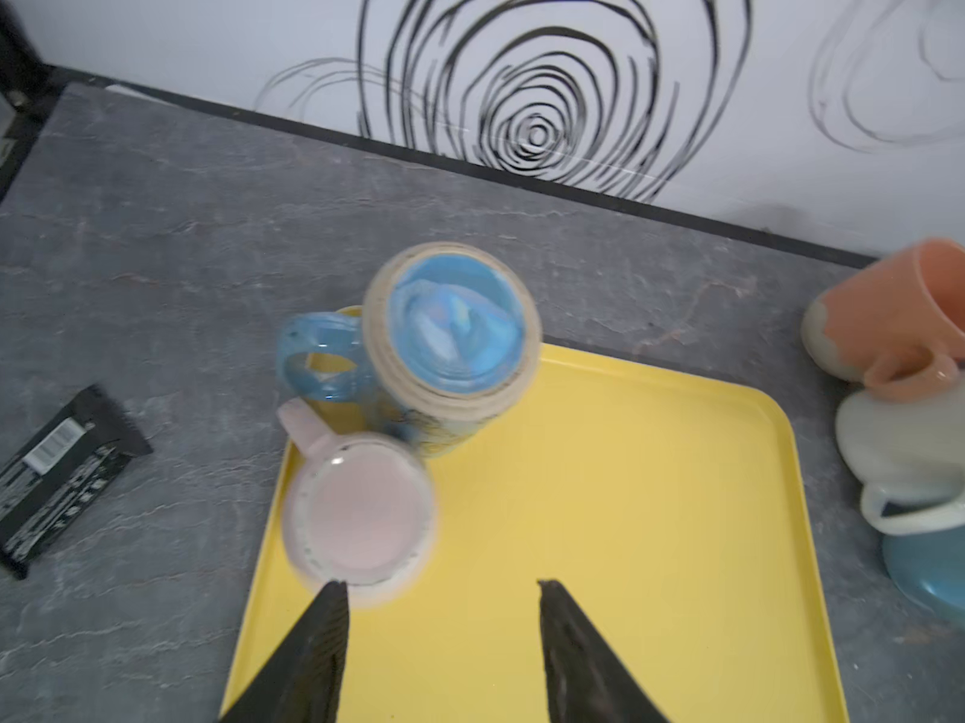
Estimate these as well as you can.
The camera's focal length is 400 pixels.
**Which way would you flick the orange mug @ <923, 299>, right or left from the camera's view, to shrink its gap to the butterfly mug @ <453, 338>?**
left

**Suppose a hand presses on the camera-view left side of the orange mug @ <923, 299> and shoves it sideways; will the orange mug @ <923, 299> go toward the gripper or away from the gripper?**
away from the gripper

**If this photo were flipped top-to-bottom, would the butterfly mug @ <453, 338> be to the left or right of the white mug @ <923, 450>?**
left

